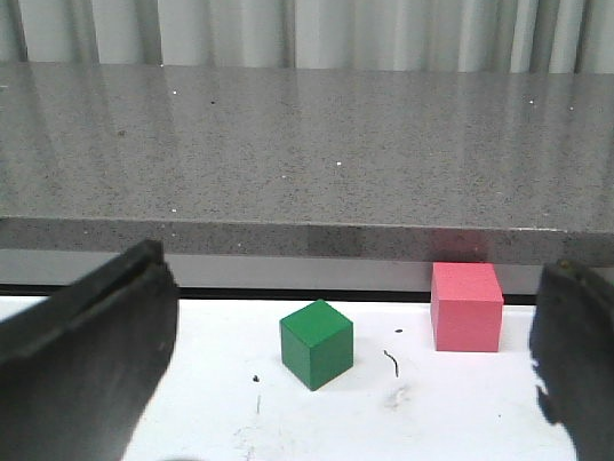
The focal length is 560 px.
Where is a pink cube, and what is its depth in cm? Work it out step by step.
Position in the image: (465, 288)
Edge pixels: (467, 263), (467, 350)
Apparent size = 350 - 263 = 87 px
Real size ≈ 8.2 cm
Distance from the camera = focal length * real size / apparent size = 560 * 8.2 / 87 = 52.8 cm
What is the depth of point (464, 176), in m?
0.68
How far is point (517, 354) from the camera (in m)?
0.54
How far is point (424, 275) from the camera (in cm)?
59.5
